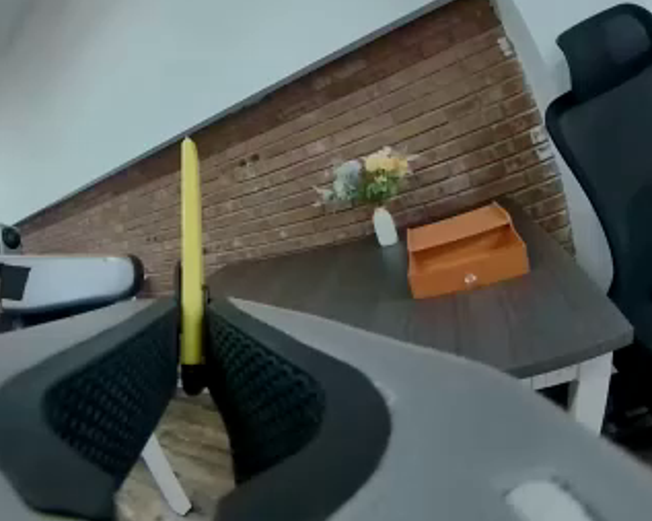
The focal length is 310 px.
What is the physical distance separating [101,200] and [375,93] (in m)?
1.72

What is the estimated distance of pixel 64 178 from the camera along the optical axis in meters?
1.50

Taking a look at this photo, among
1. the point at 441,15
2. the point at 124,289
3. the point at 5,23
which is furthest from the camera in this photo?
the point at 5,23

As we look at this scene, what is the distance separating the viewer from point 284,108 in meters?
1.14

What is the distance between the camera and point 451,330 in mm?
577

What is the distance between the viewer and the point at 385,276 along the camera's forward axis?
87.6 cm

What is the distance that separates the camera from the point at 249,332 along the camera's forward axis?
0.09 m

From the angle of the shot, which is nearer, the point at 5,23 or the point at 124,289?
the point at 124,289

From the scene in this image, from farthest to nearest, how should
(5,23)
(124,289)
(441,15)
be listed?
1. (5,23)
2. (441,15)
3. (124,289)

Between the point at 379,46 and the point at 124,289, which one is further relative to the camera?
the point at 379,46

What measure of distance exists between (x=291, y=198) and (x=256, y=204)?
0.17 metres

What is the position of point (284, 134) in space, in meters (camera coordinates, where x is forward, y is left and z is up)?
(1.185, 0.143, 0.491)

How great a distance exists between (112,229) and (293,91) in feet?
4.74

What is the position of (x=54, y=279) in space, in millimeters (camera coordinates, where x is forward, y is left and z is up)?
(121, 130, -20)

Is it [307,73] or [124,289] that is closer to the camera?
[124,289]

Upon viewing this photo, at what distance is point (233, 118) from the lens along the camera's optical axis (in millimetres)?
1205

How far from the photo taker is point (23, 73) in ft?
4.27

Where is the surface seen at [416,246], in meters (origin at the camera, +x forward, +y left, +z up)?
(0.798, -0.215, 0.029)

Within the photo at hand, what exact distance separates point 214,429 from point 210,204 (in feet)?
3.50

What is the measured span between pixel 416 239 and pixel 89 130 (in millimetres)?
1724

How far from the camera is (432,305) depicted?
0.67m

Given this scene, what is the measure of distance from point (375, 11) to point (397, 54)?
0.18 metres

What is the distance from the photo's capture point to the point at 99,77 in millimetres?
1154
